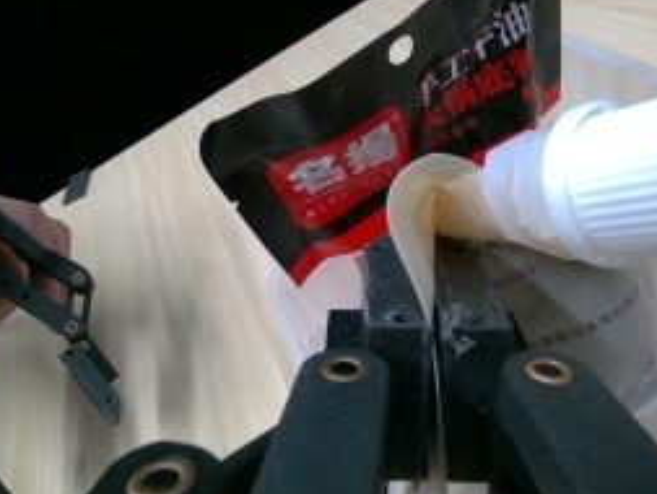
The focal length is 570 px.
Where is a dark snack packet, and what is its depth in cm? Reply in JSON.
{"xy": [307, 154], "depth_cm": 15.5}
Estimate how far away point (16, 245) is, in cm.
24.5
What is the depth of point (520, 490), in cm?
6.6
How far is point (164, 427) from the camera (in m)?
0.275
